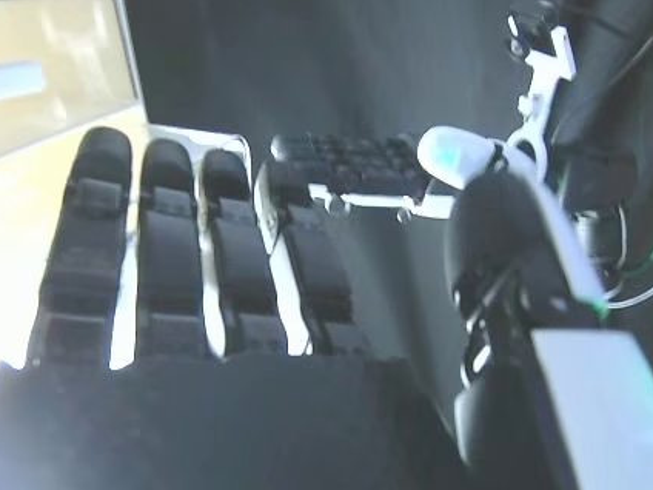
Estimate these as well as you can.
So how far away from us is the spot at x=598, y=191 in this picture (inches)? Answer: Approximately 16.2 in
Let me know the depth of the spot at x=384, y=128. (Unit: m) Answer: Approximately 0.774 m
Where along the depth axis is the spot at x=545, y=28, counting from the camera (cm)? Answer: Approximately 34.9 cm
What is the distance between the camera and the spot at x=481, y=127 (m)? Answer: Approximately 0.723 m
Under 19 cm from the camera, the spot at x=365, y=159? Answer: Nope
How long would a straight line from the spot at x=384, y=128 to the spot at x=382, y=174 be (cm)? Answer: Approximately 43.5 cm
